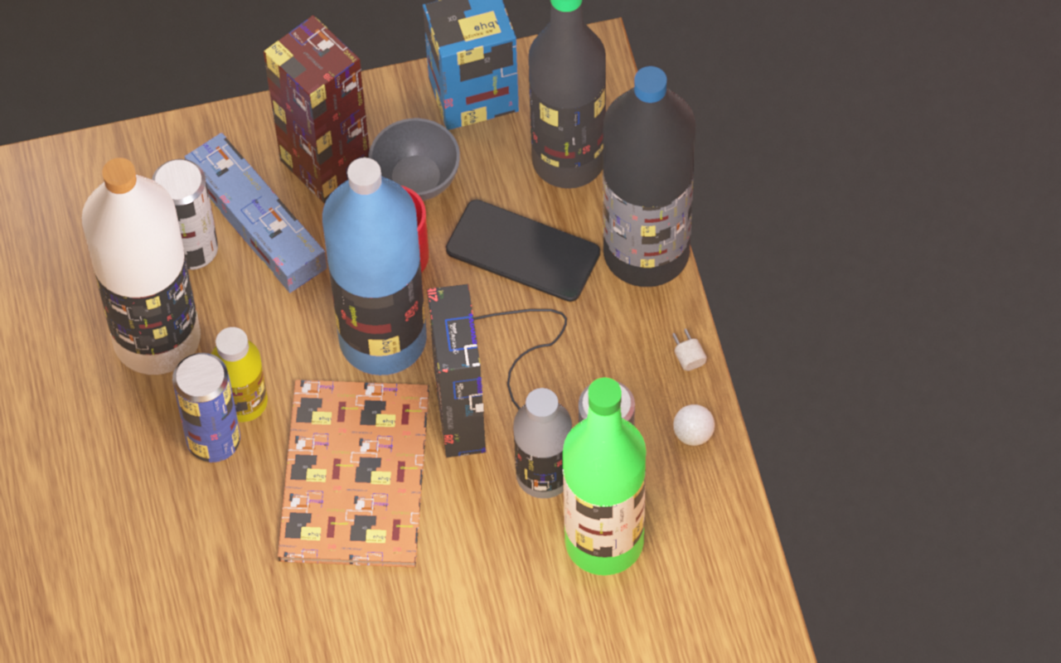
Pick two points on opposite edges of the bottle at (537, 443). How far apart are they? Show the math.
Physical size ≈ 4.8 cm
Opposite edges: (514, 443), (564, 443)
Size in pixels = 564 - 514 = 50 px
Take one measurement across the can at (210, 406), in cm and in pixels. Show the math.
Physical size ≈ 5.1 cm
Opposite edges: (180, 413), (233, 402)
Size in pixels = sqrt((233 - 180)^2 + (413 - 402)^2) = 54 px
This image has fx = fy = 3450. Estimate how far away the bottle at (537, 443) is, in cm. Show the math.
Distance = focal length * physical size / size in pixels = 3450 * 4.8 / 50 = 331.2 cm
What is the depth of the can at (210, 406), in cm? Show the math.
Distance = focal length * physical size / size in pixels = 3450 * 5.1 / 54 = 325.8 cm
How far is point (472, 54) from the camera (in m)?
3.445
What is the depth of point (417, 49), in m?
4.660
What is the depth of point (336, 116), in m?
3.403
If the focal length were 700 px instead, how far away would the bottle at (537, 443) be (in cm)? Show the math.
Distance = focal length * physical size / size in pixels = 700 * 4.8 / 50 = 67.2 cm
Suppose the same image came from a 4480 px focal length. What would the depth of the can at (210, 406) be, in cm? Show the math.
Distance = focal length * physical size / size in pixels = 4480 * 5.1 / 54 = 423.1 cm
